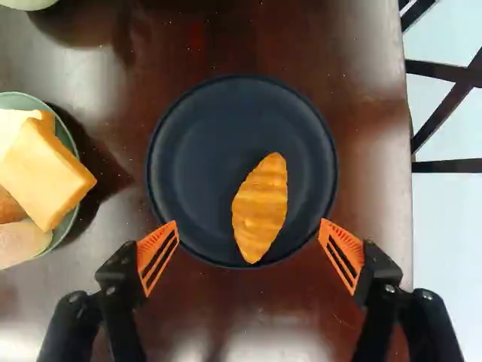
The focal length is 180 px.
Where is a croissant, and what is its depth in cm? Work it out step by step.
Location: (259, 210)
Endpoints: (259, 162), (259, 259)
Apparent size = 259 - 162 = 97 px
True size ≈ 12.3 cm
Distance = focal length · true size / apparent size = 180 · 12.3 / 97 = 22.8 cm
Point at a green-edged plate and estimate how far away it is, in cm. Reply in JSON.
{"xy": [67, 139], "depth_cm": 25.6}
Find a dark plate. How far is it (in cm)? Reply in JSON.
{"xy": [200, 135], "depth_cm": 24.8}
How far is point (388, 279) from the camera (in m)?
0.103
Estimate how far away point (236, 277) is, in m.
0.266
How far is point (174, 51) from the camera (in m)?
0.249
